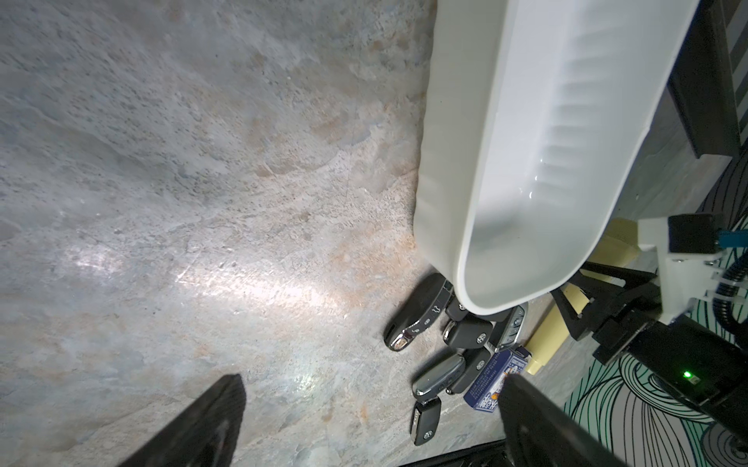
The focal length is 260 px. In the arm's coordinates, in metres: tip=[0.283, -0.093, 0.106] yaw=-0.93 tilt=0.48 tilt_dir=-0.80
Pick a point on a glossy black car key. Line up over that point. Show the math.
Glossy black car key: at (476, 355)
Going straight down, the gripper lands at: (302, 262)
Error right in the picture ≈ 0.185 m
Error up in the picture ≈ -0.158 m
Picture right, in the arm's axes = (cos(yaw), sin(yaw)) = (cos(-0.93), sin(-0.93)) = (0.598, -0.802)
Picture up, in the arm's axes = (-sin(yaw), cos(yaw)) = (0.802, 0.598)
Move = error right · picture right + error up · picture up = 0.185 · (0.598, -0.802) + (-0.158) · (0.802, 0.598) = (-0.016, -0.243) m
Goal = tip + move = (0.283, -0.093) + (-0.016, -0.243) = (0.267, -0.336) m
Distance to move = √((-0.016)² + (-0.243)²) = 0.244 m
Already lined up (within 0.02 m)? 0.244 ≥ 0.02, so no
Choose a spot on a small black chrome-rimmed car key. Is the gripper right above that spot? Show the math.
Small black chrome-rimmed car key: at (427, 302)
Going straight down, the gripper lands at: (302, 262)
Error right in the picture ≈ 0.098 m
Error up in the picture ≈ -0.054 m
Picture right, in the arm's axes = (cos(yaw), sin(yaw)) = (cos(-0.93), sin(-0.93)) = (0.598, -0.802)
Picture up, in the arm's axes = (-sin(yaw), cos(yaw)) = (0.802, 0.598)
Move = error right · picture right + error up · picture up = 0.098 · (0.598, -0.802) + (-0.054) · (0.802, 0.598) = (0.015, -0.111) m
Goal = tip + move = (0.283, -0.093) + (0.015, -0.111) = (0.298, -0.204) m
Distance to move = √(0.015² + (-0.111)²) = 0.112 m
Lined up (within 0.02 m)? 0.112 ≥ 0.02, so no
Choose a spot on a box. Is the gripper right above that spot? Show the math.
Box: at (507, 362)
Going straight down, the gripper lands at: (302, 262)
Error right in the picture ≈ 0.248 m
Error up in the picture ≈ -0.198 m
Picture right, in the arm's axes = (cos(yaw), sin(yaw)) = (cos(-0.93), sin(-0.93)) = (0.598, -0.802)
Picture up, in the arm's axes = (-sin(yaw), cos(yaw)) = (0.802, 0.598)
Move = error right · picture right + error up · picture up = 0.248 · (0.598, -0.802) + (-0.198) · (0.802, 0.598) = (-0.010, -0.317) m
Goal = tip + move = (0.283, -0.093) + (-0.010, -0.317) = (0.273, -0.410) m
Distance to move = √((-0.010)² + (-0.317)²) = 0.317 m
Lined up (within 0.02 m)? 0.317 ≥ 0.02, so no
